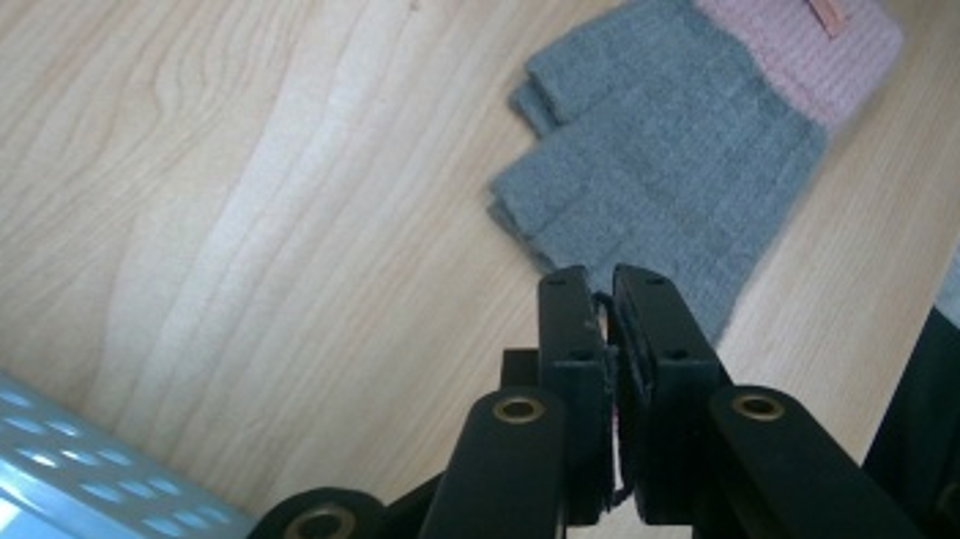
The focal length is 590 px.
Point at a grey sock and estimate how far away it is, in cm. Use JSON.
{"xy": [655, 187], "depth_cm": 22.1}
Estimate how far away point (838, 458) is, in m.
0.07
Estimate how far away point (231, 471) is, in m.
0.18
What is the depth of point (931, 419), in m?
0.24
